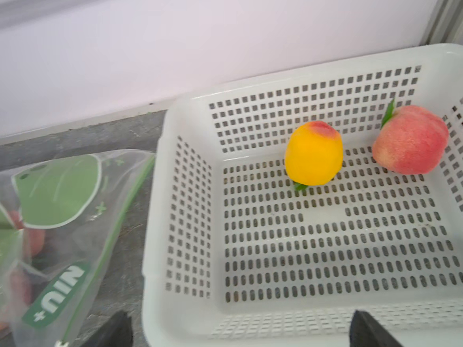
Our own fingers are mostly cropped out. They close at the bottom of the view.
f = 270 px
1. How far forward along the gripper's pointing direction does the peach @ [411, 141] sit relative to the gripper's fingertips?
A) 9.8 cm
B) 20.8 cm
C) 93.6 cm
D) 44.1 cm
B)
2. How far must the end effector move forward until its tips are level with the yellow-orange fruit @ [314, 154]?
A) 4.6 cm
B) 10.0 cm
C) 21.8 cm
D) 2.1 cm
C)
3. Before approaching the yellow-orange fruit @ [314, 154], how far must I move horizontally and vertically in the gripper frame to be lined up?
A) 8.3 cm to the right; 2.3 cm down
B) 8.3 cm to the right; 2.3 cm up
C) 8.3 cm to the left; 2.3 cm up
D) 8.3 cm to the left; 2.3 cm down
A)
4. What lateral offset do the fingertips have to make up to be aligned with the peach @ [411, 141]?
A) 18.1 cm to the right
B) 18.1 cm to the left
A)
